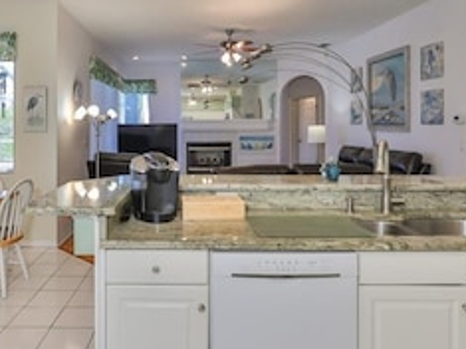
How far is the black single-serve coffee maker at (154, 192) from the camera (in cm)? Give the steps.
Edges: (155, 151), (156, 223)
Real span ≈ 34.0 cm
Apparent span = sqrt((156 - 155)^2 + (223 - 151)^2) = 72 px
Focal length ≈ 460 px
Distance from the camera = focal length * real span / apparent span = 460 * 34.0 / 72 = 217.2 cm
